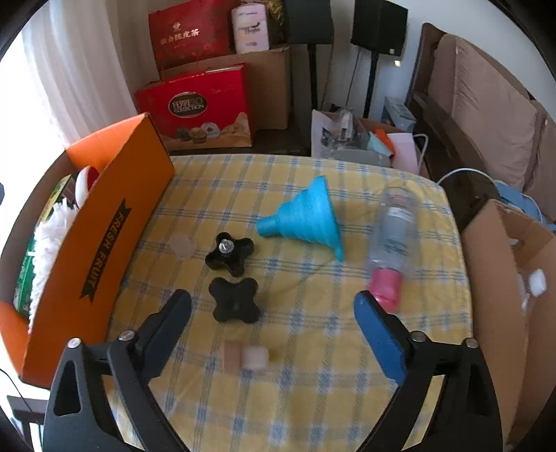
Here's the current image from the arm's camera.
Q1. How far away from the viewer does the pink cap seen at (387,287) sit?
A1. About 5.5in.

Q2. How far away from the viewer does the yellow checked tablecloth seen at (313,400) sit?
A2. About 4.7in.

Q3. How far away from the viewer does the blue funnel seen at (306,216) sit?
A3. About 6.4in.

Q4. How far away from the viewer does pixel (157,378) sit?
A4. About 5.1in.

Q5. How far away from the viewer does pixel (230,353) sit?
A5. About 5.0in.

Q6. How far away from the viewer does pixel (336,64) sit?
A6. About 25.7in.

